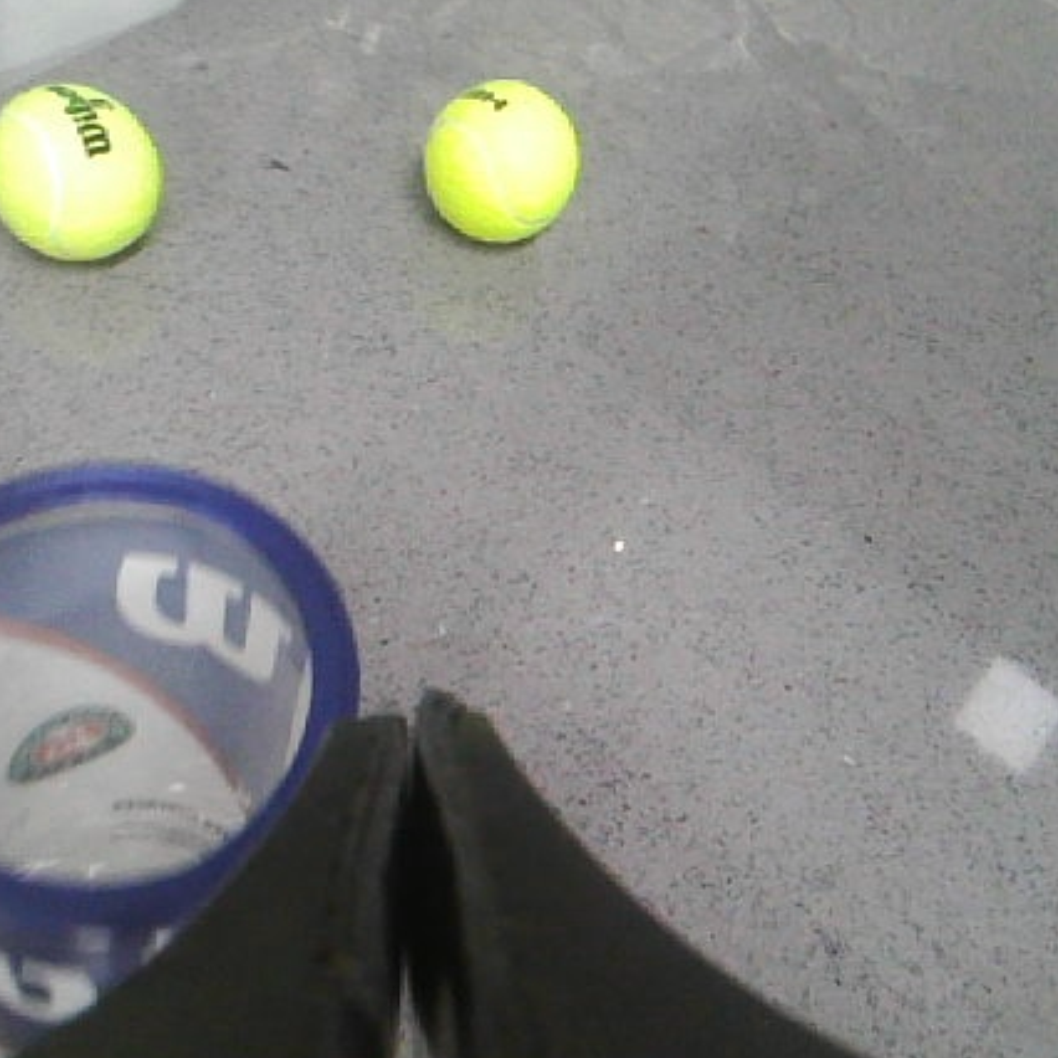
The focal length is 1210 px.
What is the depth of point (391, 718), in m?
0.118
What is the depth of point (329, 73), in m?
0.598
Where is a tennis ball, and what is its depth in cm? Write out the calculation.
Position in the image: (73, 177)
Endpoints: (72, 85), (72, 259)
Size in the image = 259 - 85 = 174 px
Actual size ≈ 6.4 cm
Distance = focal length * actual size / size in the image = 1210 * 6.4 / 174 = 44.5 cm
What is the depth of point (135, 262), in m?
0.510
